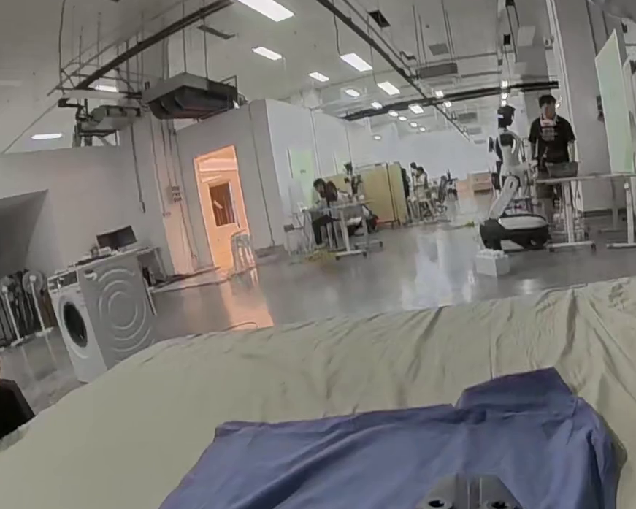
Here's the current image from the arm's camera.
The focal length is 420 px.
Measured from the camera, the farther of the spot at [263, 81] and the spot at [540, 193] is the spot at [263, 81].
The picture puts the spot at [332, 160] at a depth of 8.09 m.
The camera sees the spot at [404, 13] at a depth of 7.56 m.
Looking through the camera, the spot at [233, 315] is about 4.18 m away.
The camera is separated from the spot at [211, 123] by 8.17 m.
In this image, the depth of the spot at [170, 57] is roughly 7.71 m.
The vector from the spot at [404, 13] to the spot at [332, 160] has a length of 3.37 m.
